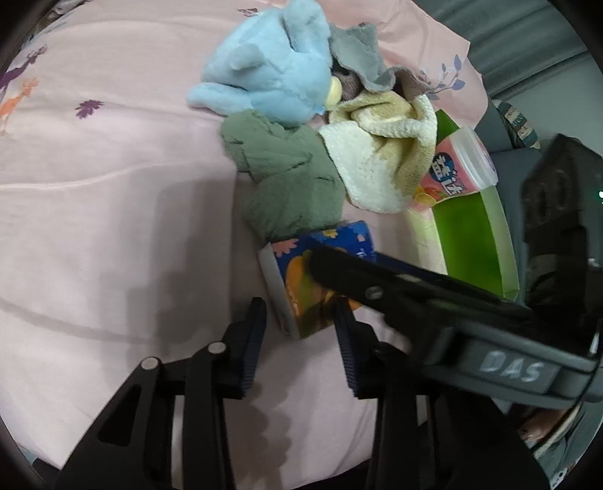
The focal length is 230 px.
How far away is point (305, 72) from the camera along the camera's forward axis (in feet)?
0.397

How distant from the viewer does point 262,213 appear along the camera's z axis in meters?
0.121

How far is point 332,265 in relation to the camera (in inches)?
3.89

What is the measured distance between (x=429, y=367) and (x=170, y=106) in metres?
0.196

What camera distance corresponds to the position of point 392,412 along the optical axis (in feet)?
0.158

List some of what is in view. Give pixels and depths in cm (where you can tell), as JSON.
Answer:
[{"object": "cream knit", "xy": [384, 151], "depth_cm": 18.5}, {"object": "pink lidded tub", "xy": [456, 170], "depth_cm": 16.8}, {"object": "pink sheet", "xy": [94, 196]}, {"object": "green box", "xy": [475, 241], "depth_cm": 20.3}, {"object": "green cloth", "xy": [286, 177], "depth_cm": 11.9}, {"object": "blue plush toy", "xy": [271, 64], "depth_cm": 10.7}]

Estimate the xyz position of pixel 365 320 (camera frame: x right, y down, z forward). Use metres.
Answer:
(0.046, 0.054, 0.159)

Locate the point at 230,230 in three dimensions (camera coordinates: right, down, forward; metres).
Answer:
(-0.041, -0.010, 0.128)

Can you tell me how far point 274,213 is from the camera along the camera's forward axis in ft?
0.390

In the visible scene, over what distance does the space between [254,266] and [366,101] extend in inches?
6.24

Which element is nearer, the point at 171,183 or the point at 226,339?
the point at 226,339

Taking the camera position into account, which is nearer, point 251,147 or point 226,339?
point 226,339

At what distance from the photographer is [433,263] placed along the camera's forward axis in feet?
0.752

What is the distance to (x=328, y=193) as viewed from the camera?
150 millimetres

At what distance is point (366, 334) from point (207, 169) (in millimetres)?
126

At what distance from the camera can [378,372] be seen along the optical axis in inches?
2.69

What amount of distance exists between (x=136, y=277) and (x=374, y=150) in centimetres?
20.6

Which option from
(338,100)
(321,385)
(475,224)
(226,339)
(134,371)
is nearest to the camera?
(134,371)
